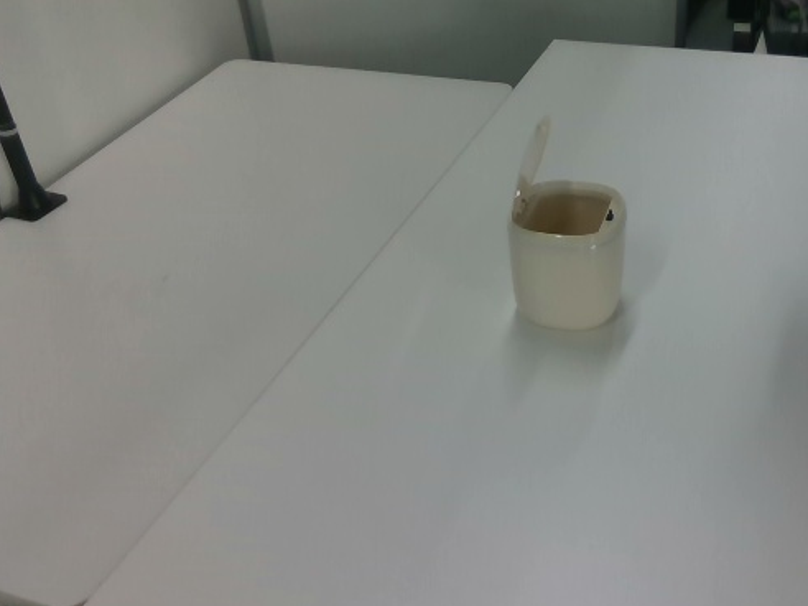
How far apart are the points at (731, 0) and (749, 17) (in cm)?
2.4
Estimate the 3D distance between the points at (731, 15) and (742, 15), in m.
0.01
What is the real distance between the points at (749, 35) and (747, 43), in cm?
0.8
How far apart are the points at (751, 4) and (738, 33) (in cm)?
4.6
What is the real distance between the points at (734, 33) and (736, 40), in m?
0.009
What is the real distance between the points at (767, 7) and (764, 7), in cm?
0.4
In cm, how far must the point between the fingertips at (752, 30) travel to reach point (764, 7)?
4.1
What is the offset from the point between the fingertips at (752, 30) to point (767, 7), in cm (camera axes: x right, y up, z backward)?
2.1, 3.1, -1.9
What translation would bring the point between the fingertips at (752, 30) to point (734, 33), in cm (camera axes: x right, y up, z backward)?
-2.9, -1.5, 4.1
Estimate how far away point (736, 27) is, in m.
1.02
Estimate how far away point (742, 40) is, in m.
1.03
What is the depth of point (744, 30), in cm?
101.9
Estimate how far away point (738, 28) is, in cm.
102.0
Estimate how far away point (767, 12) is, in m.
1.10
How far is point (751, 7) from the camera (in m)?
0.98
